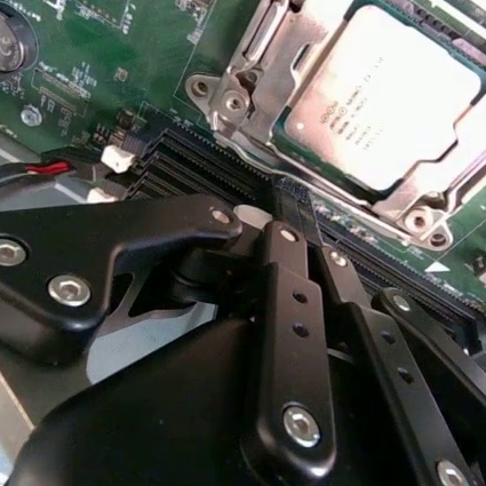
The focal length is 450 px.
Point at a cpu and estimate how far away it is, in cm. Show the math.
Pixel: (389, 88)
Opposite edges: (342, 171), (429, 39)
Span in the image = sqrt((429 - 342)^2 + (171 - 39)^2) = 158 px
Actual span: about 4.3 cm
Distance = focal length * actual span / span in the image = 450 * 4.3 / 158 = 12.2 cm
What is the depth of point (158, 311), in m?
0.114
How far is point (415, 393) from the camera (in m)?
0.081
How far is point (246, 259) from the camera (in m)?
0.113
